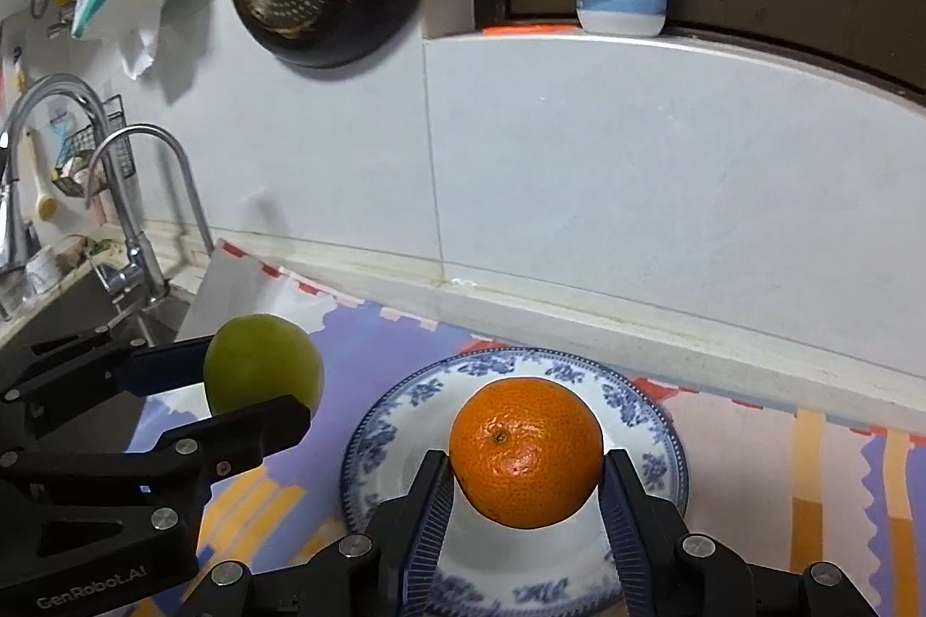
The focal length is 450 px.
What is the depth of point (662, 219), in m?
0.279
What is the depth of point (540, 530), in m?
0.243
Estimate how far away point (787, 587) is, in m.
0.059
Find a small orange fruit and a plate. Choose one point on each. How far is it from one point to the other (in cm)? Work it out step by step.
Small orange fruit: pixel (525, 449), depth: about 9.8 cm
Plate: pixel (497, 579), depth: about 21.5 cm
Offset across the image: about 10.5 cm
Depth offset = 21.5 - 9.8 = 11.7 cm
Total distance = sqrt(offset across the image^2 + depth offset^2) = sqrt(10.5^2 + 11.7^2) = 15.7 cm
